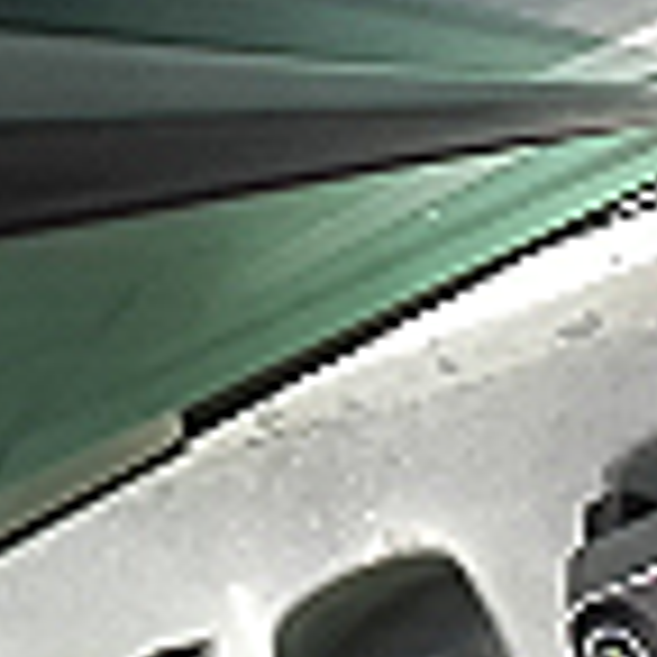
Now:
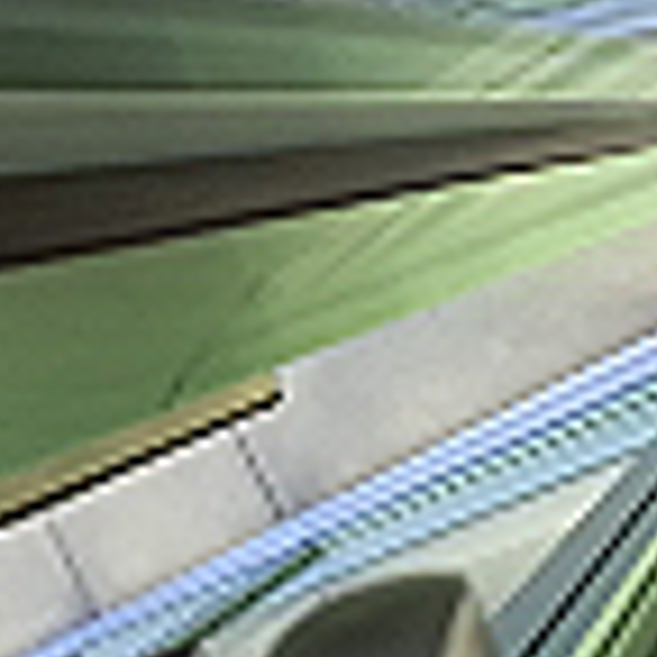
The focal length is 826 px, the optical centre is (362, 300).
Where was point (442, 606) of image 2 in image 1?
on the gripper
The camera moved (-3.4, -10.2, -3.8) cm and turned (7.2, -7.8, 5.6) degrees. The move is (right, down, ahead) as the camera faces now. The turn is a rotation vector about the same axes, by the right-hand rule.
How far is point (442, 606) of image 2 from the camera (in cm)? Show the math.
Match in image 1: it moves with the camera, so can't triangulate
Depth: about 9.2 cm
